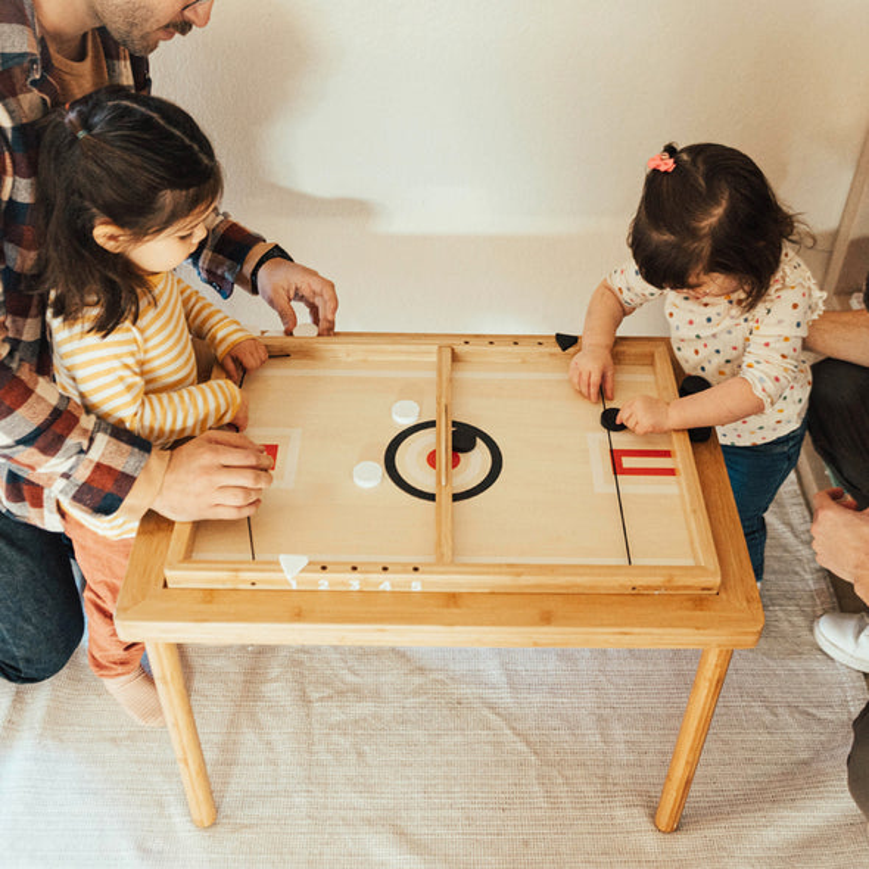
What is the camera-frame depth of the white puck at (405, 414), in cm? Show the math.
Edge pixels: (391, 412), (419, 412)
Real span across the view ≈ 3.6 cm
Span in pixels = 419 - 391 = 28 px
Focal length ≈ 880 px
Depth = focal length × real span / span in pixels = 880 × 3.6 / 28 = 113.1 cm
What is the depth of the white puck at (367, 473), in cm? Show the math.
Edge pixels: (352, 475), (382, 475)
Real span across the view ≈ 3.6 cm
Span in pixels = 382 - 352 = 30 px
Depth = focal length × real span / span in pixels = 880 × 3.6 / 30 = 105.6 cm
